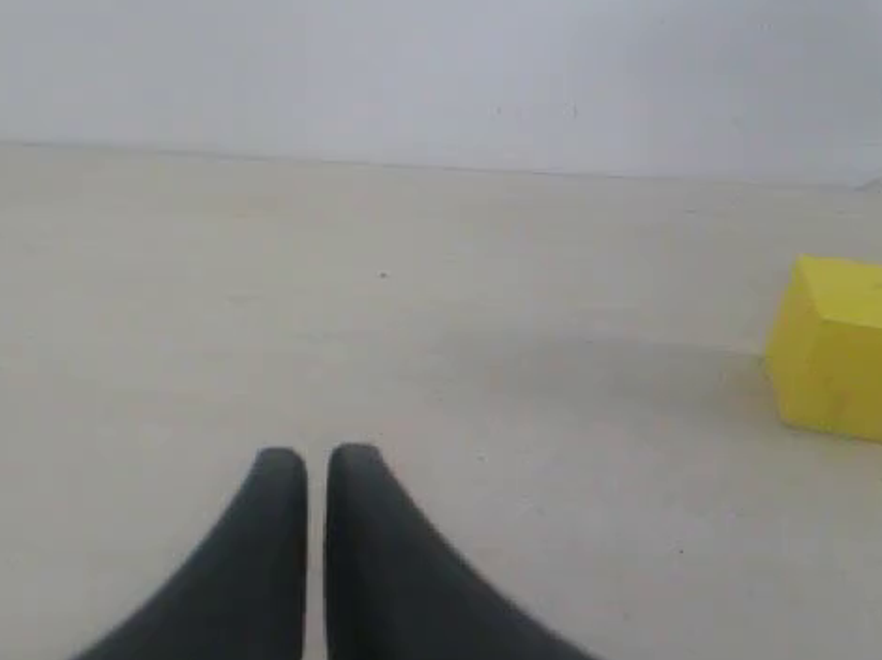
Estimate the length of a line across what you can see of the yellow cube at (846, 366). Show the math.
Physical size ≈ 8.4 cm
Edges: (839, 434), (859, 260)
Size in pixels = √((859 - 839)² + (434 - 260)²) = 175 px
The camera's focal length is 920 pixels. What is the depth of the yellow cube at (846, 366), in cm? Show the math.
Distance = focal length × physical size / size in pixels = 920 × 8.4 / 175 = 44.2 cm
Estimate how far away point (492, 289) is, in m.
0.542
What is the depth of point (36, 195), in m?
0.625
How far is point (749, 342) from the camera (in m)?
0.505
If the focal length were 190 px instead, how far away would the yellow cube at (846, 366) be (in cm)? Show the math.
Distance = focal length × physical size / size in pixels = 190 × 8.4 / 175 = 9.1 cm
